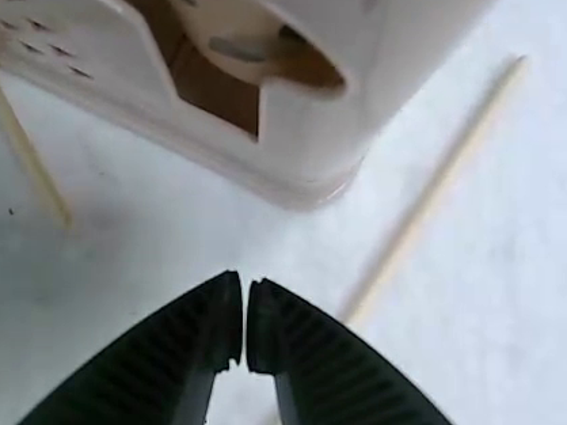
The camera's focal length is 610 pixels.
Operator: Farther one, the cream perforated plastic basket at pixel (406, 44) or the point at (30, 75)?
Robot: The point at (30, 75), it's more distant.
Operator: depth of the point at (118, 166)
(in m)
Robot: It's 0.205m away.
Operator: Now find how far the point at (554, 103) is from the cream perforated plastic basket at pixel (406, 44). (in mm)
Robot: 161mm
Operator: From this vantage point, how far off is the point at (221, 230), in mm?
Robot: Depth: 203mm.
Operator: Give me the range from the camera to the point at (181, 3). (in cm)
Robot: That's 10.2cm.
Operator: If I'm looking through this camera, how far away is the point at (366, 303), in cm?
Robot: Looks like 20.0cm.
